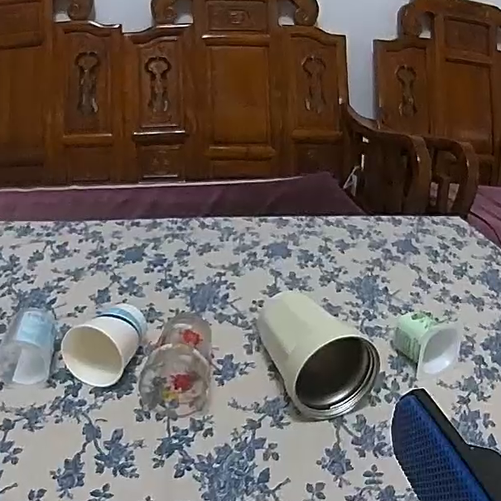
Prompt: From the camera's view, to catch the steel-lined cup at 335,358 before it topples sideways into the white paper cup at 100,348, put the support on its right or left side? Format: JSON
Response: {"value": "left"}

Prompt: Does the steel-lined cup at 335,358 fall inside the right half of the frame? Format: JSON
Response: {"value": "yes"}

